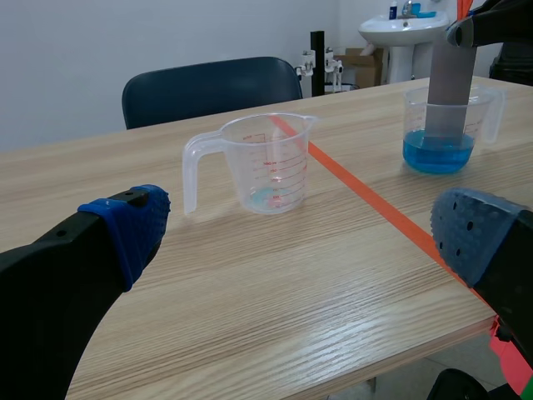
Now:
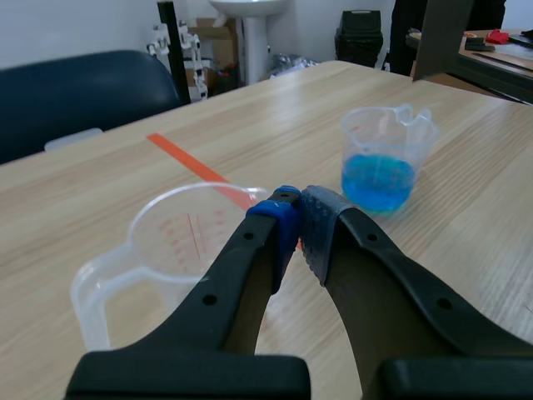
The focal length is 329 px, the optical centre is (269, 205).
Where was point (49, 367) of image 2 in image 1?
hidden
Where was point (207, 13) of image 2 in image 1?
[357, 44]
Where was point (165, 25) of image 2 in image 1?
[313, 51]
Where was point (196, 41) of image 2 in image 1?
[339, 66]
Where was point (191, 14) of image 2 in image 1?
[342, 44]
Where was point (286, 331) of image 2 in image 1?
[312, 223]
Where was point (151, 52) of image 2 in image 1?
[298, 73]
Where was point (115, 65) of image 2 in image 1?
[257, 67]
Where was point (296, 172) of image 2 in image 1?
[371, 144]
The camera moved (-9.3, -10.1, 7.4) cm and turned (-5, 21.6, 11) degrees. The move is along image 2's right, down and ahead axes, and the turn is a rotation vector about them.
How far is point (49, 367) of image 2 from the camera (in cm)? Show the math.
In image 1: hidden, so can't triangulate
Depth by eye ~ 22.5 cm
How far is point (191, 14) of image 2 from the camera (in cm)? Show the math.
In image 1: (342, 44)
Lens distortion: small
Without the rotation = (342, 44) rotated by (5, -21.6, -11) degrees = (181, 6)
Disparity in x = 181 - 191 = -10 px
Pixels from centre = 181 - 269 = -88 px
Depth = (focal length * move right - pixels from centre * move ahead) / disparity = (329 * (-9.3) - (-88) * 7.4) / (-10) = (-3059.7 - (-651.2)) / (-10) = -2408.5 / (-10) = 240.8 cm
